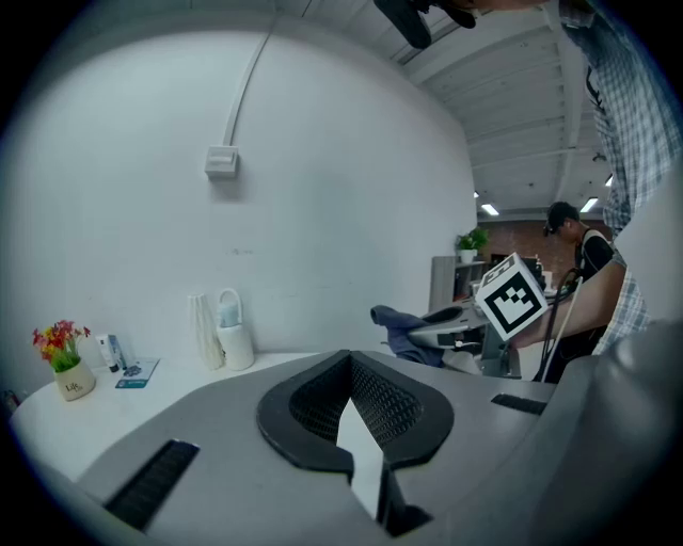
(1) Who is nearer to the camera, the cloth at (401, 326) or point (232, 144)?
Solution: The cloth at (401, 326) is closer.
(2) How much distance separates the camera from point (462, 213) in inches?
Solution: It's 44.7 inches away.
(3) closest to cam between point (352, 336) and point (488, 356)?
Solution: Point (488, 356), by the look of it.
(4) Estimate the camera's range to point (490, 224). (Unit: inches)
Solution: It's about 140.7 inches away.
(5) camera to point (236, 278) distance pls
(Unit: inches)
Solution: Estimated at 16.8 inches.
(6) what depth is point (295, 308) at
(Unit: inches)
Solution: I'd say 20.8 inches.
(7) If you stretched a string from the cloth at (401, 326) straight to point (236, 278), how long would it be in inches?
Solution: approx 18.1 inches
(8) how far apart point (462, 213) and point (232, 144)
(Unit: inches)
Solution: Straight line: 60.7 inches.
